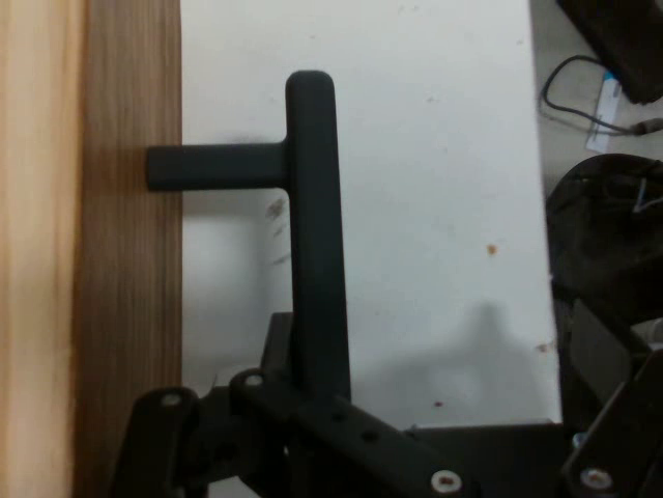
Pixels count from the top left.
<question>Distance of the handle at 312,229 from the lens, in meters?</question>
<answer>0.160</answer>
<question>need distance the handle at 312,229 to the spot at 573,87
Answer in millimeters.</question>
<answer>814</answer>
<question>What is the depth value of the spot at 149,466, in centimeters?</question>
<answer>10.4</answer>
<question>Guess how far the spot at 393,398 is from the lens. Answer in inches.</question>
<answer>9.2</answer>
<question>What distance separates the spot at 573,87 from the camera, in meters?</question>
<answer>0.869</answer>
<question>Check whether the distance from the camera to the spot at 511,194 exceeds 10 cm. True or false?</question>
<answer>true</answer>
